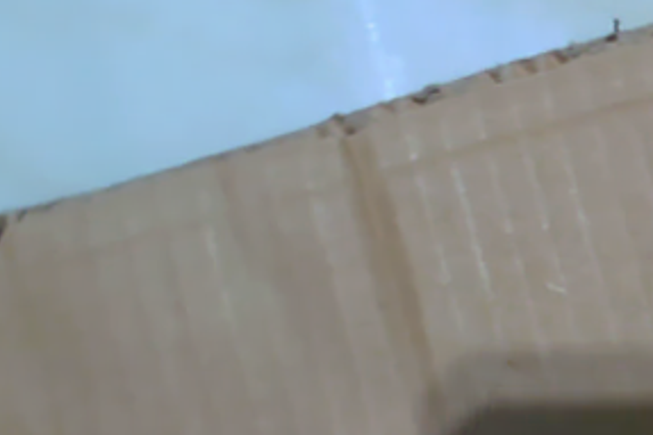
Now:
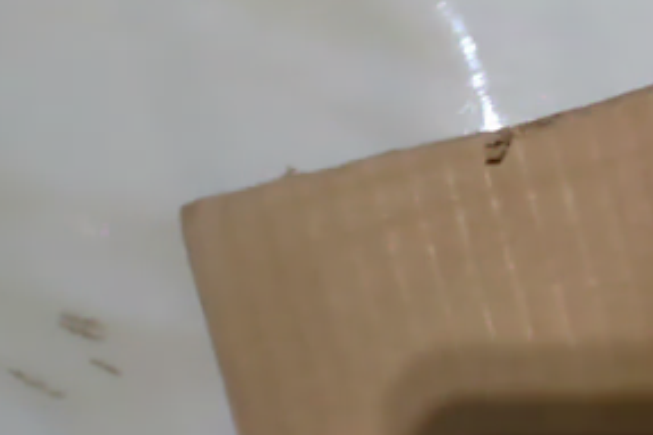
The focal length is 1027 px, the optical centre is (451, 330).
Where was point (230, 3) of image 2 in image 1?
out of view
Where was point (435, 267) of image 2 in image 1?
out of view
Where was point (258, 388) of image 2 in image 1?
out of view
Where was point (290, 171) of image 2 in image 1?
out of view
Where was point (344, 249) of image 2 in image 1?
out of view
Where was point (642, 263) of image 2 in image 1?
[146, 348]
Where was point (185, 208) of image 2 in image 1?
out of view
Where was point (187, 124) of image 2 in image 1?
out of view
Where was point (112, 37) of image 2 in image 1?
out of view
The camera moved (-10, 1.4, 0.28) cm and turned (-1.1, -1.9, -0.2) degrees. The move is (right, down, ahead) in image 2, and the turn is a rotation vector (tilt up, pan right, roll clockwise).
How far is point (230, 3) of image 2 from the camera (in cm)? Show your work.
Match in image 1: out of view, so can't triangulate
Depth by eye ~ 22.9 cm
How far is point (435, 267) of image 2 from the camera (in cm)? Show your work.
Match in image 1: out of view, so can't triangulate
Depth by eye ~ 22.2 cm
